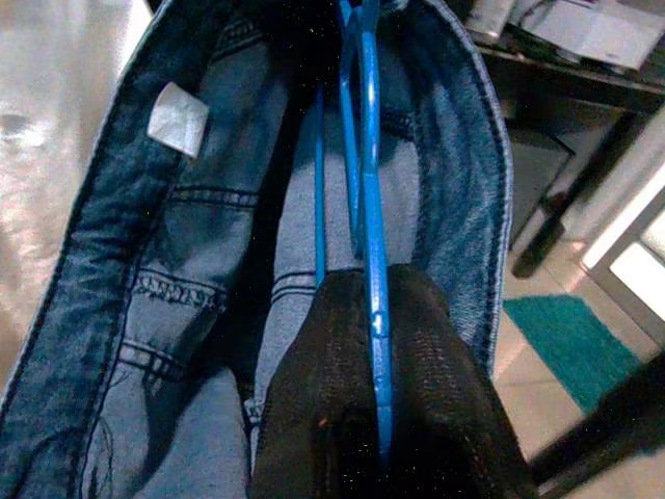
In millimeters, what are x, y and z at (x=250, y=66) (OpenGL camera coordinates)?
(-33, 72, -170)

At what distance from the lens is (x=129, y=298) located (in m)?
0.172

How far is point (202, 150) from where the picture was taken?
173 mm

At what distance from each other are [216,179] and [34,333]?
8.8 centimetres

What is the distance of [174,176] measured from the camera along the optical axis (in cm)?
17.3

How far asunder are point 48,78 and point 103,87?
0.115 feet

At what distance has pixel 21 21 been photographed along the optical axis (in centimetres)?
27.4

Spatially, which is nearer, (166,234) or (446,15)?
(446,15)

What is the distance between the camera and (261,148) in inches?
7.15

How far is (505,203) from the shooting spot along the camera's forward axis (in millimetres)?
120

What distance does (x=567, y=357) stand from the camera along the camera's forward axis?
106.7 centimetres

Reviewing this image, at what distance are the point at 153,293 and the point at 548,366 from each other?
1.077 m

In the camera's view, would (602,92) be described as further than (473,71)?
Yes

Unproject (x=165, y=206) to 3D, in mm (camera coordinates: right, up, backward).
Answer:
(-70, 16, -177)

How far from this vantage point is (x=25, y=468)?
0.475 feet

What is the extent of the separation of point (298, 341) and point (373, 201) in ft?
0.099

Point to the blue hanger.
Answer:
(366, 156)

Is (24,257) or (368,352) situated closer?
(368,352)
